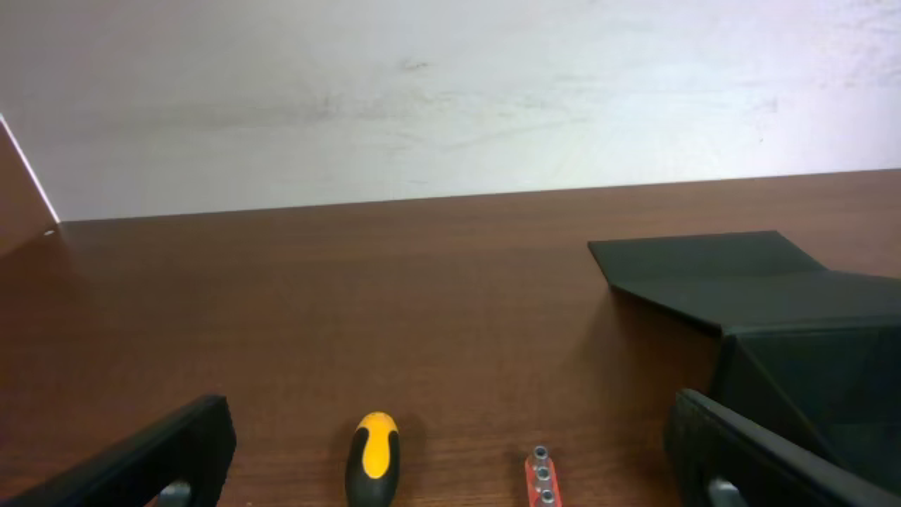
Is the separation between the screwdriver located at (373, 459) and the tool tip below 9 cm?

no

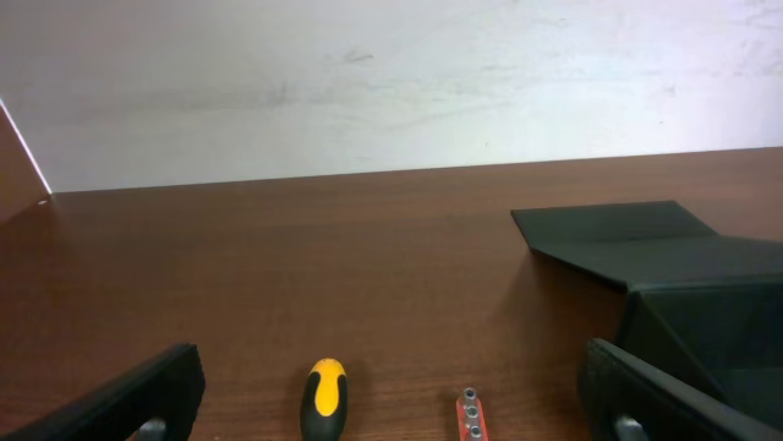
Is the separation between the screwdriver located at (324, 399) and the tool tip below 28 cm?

yes

